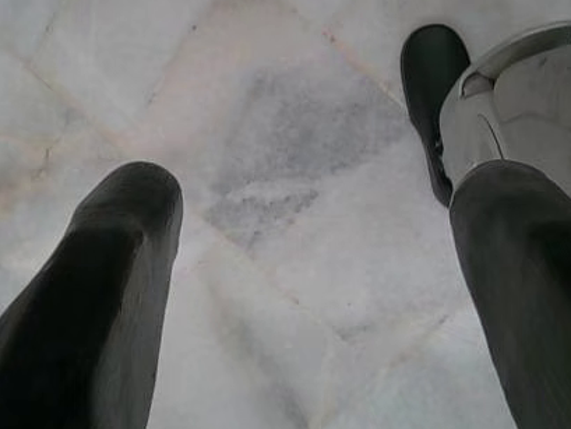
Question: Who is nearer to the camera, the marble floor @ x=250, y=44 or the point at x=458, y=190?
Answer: Pretty sure it's the point at x=458, y=190.

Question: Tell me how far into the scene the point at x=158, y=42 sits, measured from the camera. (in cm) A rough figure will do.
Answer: Around 57cm.

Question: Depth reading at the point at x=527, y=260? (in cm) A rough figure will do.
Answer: The depth is 8cm.

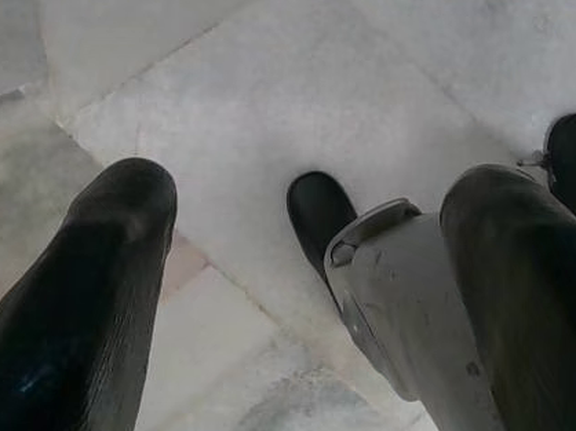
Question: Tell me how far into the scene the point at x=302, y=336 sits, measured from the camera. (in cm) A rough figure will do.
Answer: Around 60cm.

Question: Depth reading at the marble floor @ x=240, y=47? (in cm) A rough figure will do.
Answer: The depth is 56cm.

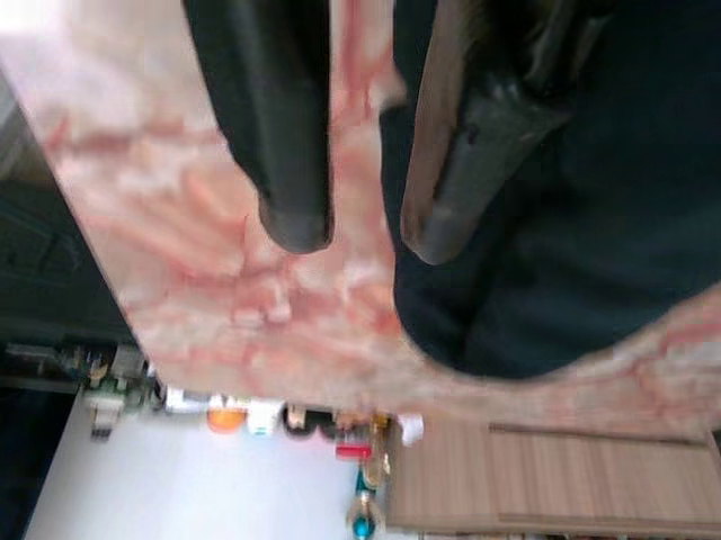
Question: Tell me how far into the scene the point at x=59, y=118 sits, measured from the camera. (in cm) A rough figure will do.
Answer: Around 20cm.

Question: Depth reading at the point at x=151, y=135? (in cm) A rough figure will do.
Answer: The depth is 21cm.

